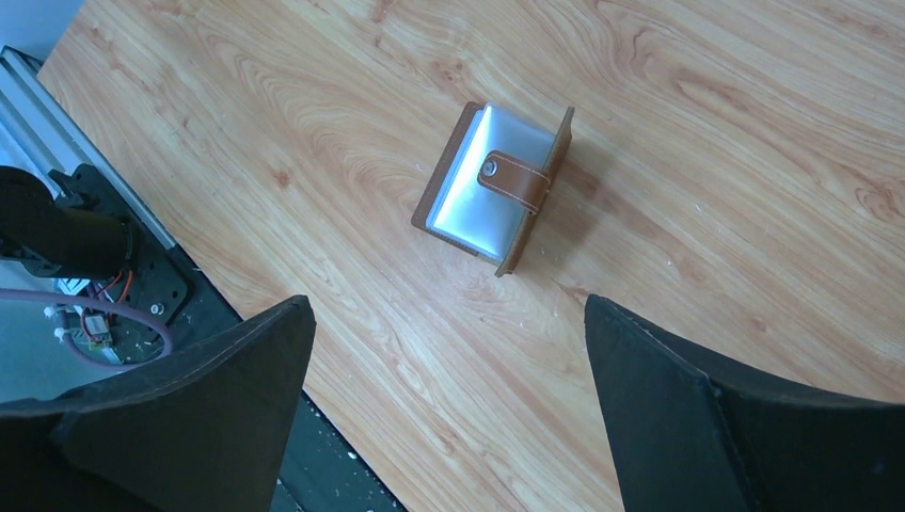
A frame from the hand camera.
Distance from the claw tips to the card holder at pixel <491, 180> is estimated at 14 centimetres.
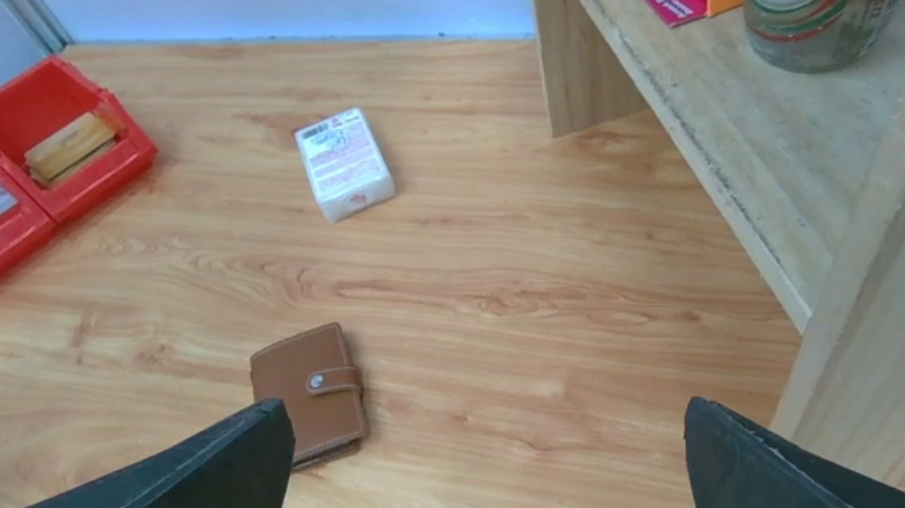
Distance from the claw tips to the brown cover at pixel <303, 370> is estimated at 38 centimetres.
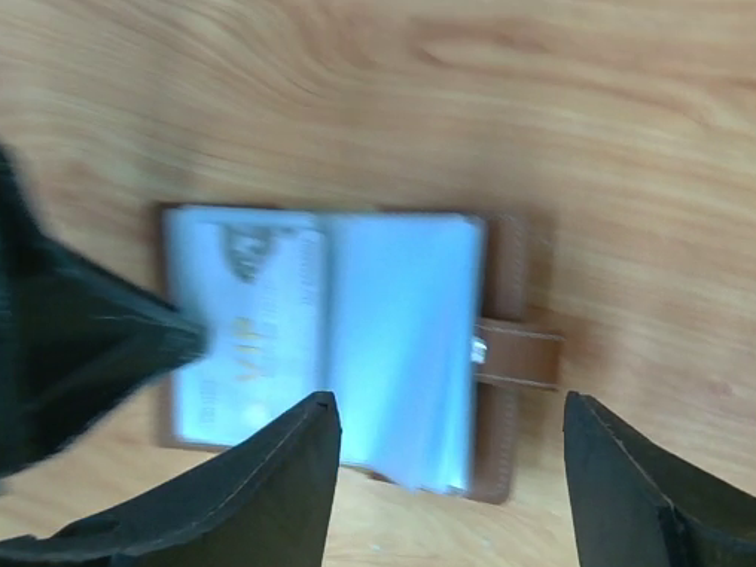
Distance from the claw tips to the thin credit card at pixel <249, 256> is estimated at 13 centimetres.
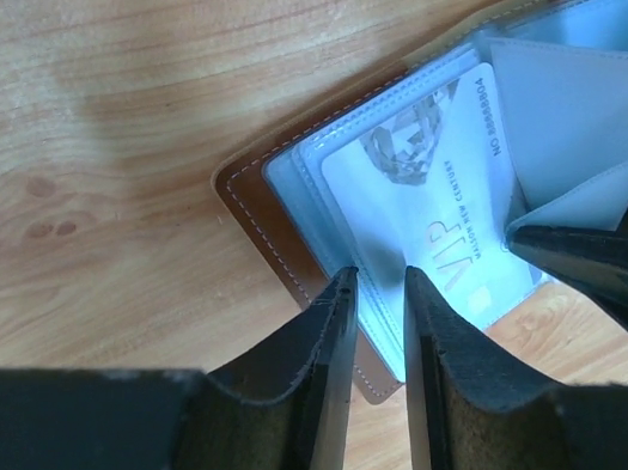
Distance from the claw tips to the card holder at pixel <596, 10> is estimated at 9 centimetres.
